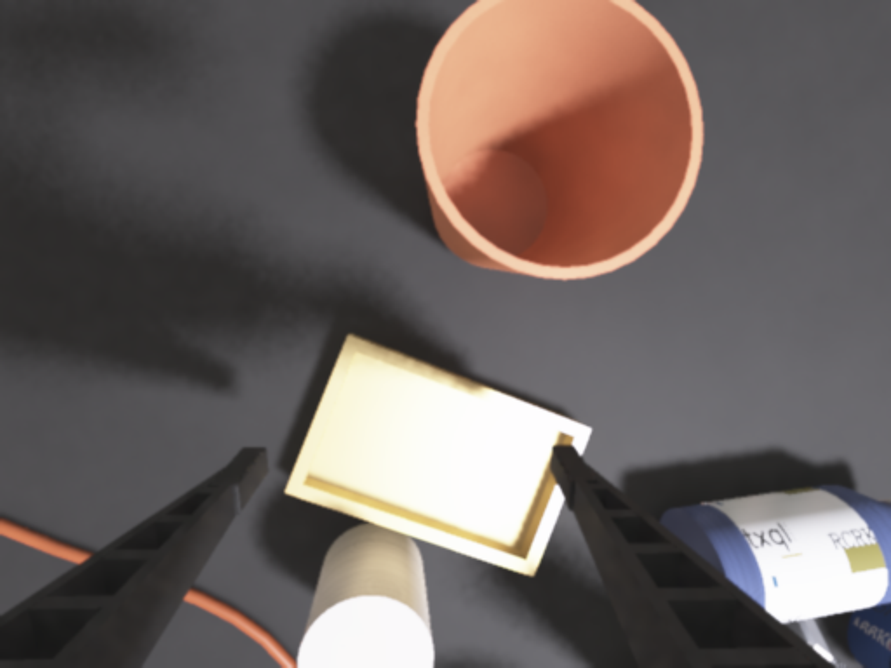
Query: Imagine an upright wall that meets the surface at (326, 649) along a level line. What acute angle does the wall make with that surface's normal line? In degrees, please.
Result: 0
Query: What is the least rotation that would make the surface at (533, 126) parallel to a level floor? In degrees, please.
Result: 82
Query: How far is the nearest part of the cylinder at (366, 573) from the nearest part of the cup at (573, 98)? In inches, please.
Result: 4.7
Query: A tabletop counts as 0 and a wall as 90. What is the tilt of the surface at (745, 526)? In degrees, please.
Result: 62
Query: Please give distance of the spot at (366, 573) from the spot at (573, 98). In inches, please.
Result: 7.5
